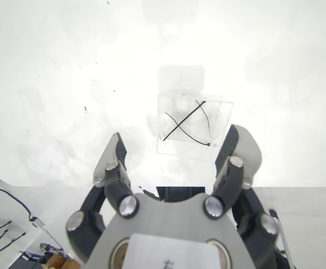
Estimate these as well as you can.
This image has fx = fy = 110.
Operator: In this picture, how far from the camera is pixel (215, 37)? In centimetres, please. Just the number.
Robot: 14.6
Operator: Depth estimate for pixel (252, 159), please. In centimetres, please. Just the number.
Robot: 8.1
Operator: Tell me how far into the scene pixel (68, 94) sits, measured from the camera. In centimetres, please. Just the number.
Robot: 21.5
Operator: Compared to pixel (269, 110), how much farther from the lens is pixel (288, 226)? In centimetres, please. Just the number.
Robot: 103.1
Operator: Range to pixel (185, 145)? In centimetres, please. Just the number.
Robot: 22.0
Operator: What's the range from the camera to pixel (156, 183)? In centimetres, please. Just the number.
Robot: 27.6
Operator: How far does pixel (185, 145) sit from pixel (288, 226)? In centimetres, please. Just the number.
Robot: 186.8
Operator: How far does pixel (68, 94) sit from pixel (215, 37)? In centimetres, please. Just the number.
Robot: 26.7
